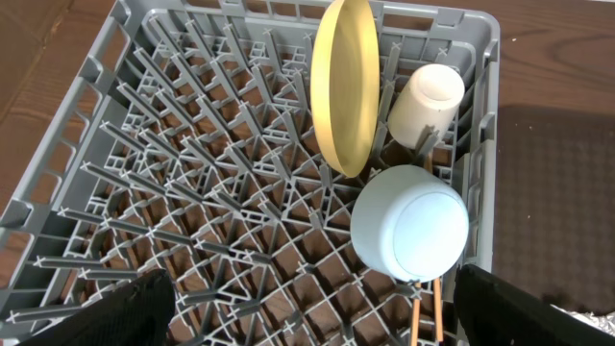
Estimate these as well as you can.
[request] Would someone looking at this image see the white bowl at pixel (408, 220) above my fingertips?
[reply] yes
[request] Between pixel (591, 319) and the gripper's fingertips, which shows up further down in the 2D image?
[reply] pixel (591, 319)
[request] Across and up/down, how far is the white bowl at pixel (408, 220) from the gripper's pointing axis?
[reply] right by 9 cm / down by 9 cm
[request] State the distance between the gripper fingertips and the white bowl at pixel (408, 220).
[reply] 20 cm
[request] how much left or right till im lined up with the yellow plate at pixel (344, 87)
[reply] right by 4 cm
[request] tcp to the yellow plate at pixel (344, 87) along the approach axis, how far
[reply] 29 cm
